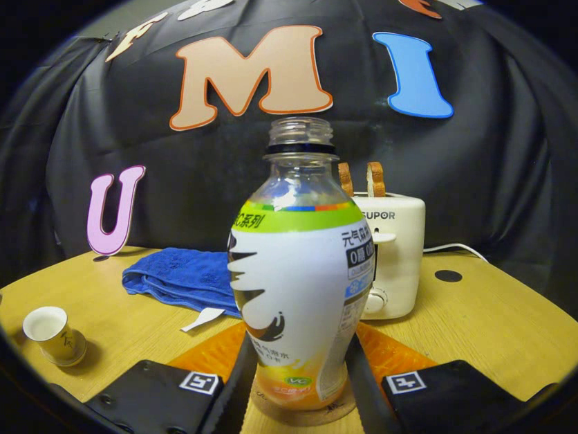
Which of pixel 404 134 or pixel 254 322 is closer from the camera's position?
pixel 254 322

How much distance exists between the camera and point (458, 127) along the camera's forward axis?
39.7 cm

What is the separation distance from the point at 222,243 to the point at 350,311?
532 mm

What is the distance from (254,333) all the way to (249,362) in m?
0.026

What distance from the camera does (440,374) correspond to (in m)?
0.051

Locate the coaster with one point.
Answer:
[304,414]

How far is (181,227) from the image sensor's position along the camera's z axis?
0.555 meters

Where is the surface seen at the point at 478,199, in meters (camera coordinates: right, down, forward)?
(0.485, -0.059, 0.424)

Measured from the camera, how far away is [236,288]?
8.1cm

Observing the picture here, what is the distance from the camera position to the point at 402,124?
437 millimetres

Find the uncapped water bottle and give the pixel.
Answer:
[302, 276]

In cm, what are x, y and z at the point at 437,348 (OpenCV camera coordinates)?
(16.9, 17.2, 17.3)

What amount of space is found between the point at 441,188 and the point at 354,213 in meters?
0.502

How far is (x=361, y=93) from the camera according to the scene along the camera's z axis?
0.434 metres

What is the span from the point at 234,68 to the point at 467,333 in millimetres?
765

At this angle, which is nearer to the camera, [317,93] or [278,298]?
[278,298]

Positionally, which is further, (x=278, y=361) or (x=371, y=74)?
(x=371, y=74)

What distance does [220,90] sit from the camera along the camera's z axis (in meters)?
0.471

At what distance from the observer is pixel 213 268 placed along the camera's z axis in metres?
0.384
